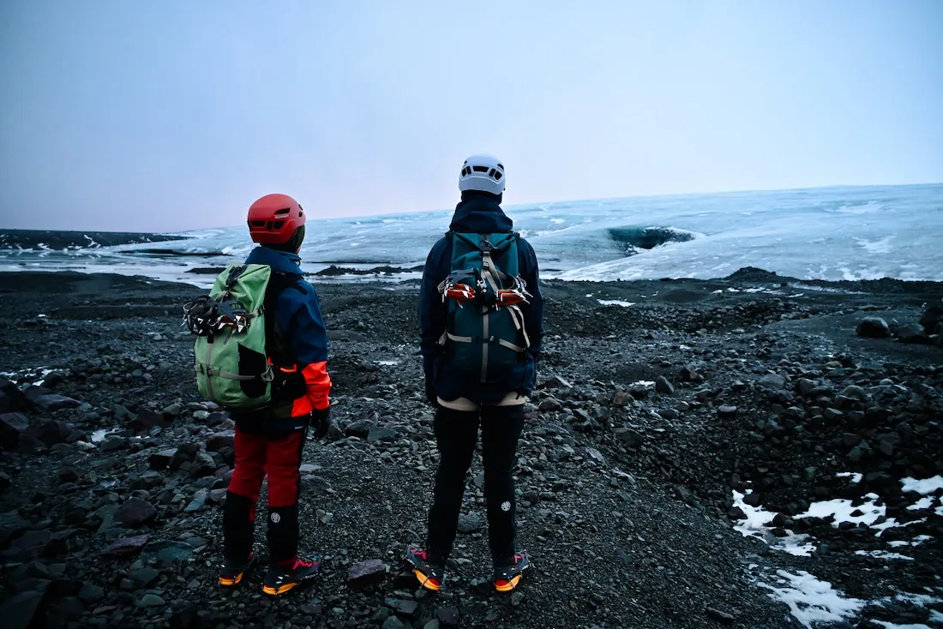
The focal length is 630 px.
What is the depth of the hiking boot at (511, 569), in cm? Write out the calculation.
Endpoints: (494, 584), (529, 561)
Actual size ≈ 19.6 cm
Apparent size = √((529 − 494)² + (584 − 561)²) = 42 px
Distance = focal length × actual size / apparent size = 630 × 19.6 / 42 = 294.0 cm
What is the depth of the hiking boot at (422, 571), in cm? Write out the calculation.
Endpoints: (405, 552), (442, 585)
Actual size ≈ 22.6 cm
Apparent size = √((442 − 405)² + (585 − 552)²) = 50 px
Distance = focal length × actual size / apparent size = 630 × 22.6 / 50 = 284.8 cm
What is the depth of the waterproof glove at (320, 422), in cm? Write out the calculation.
Endpoints: (318, 409), (321, 438)
Actual size ≈ 12.8 cm
Apparent size = √((321 − 318)² + (438 − 409)²) = 29 px
Distance = focal length × actual size / apparent size = 630 × 12.8 / 29 = 278.1 cm
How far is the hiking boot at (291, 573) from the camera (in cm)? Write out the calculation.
Endpoints: (262, 585), (321, 563)
Actual size ≈ 28.8 cm
Apparent size = √((321 − 262)² + (585 − 563)²) = 63 px
Distance = focal length × actual size / apparent size = 630 × 28.8 / 63 = 288.0 cm
